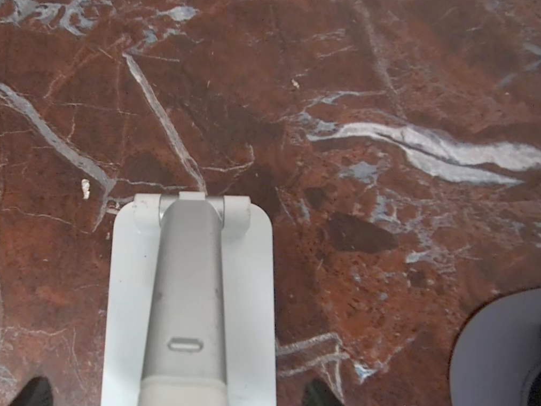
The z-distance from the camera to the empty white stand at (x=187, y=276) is 0.108 metres.
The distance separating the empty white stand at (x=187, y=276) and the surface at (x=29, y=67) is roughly 0.132 metres.
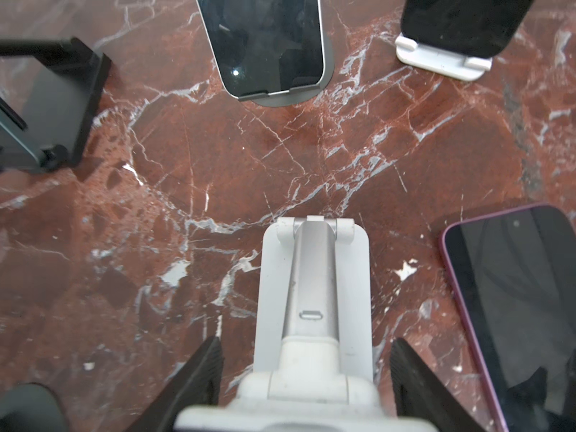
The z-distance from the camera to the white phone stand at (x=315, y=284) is 0.103 metres.
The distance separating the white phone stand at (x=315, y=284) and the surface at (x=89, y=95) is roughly 0.271 metres.
